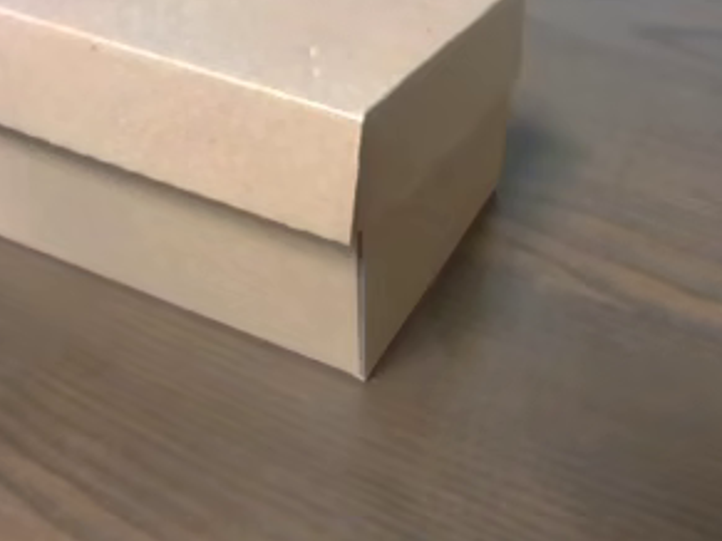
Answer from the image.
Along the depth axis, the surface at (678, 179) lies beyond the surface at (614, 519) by 13.2cm.
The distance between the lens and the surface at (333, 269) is 25.4cm.
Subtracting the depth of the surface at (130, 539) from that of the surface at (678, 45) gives 22.9cm.
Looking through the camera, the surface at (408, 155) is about 25.0cm away.
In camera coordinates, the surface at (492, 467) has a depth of 26.1cm.
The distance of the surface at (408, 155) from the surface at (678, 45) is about 30.0cm.
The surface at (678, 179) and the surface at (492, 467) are 19.3cm apart.
